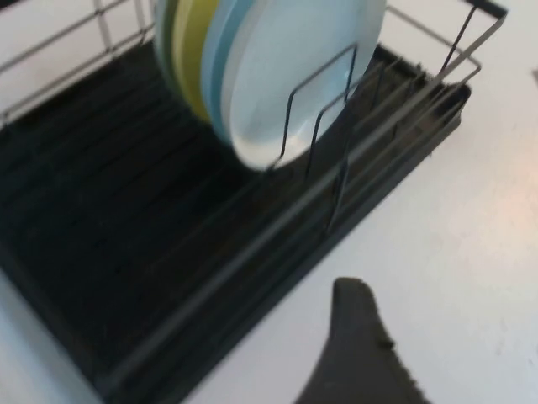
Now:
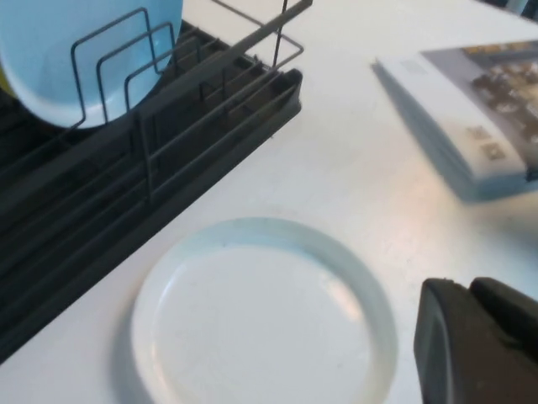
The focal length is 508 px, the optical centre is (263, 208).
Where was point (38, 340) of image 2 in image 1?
[233, 351]
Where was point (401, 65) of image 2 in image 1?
out of view
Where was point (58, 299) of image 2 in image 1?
[251, 315]
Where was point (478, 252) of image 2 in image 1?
out of view
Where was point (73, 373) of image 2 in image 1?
[269, 387]
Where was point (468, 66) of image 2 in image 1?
out of view
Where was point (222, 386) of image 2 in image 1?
out of view
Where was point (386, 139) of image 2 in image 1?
out of view
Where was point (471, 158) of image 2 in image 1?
out of view
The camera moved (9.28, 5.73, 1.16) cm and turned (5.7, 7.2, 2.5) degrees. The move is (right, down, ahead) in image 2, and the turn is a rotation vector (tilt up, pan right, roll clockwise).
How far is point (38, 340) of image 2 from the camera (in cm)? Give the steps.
Same point in image 1: (233, 351)
Lens distortion: small
Corrected for the turn = (233, 351) rotated by (-5.7, -7.2, -2.5) degrees = (174, 413)
Disparity in x = 174 - 38 = 136 px
Pixels from centre = 174 - 263 = -89 px
Depth = (focal length × move right - pixels from centre × move ahead) / disparity = (508 × 9.28 - (-89) × 1.16) / 136 = (4714.24 - (-103.24)) / 136 = 4817.48 / 136 = 35.4 cm
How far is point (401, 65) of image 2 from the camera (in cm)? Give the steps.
Same point in image 1: out of view, so can't triangulate
Estimated depth ≈ 55.2 cm
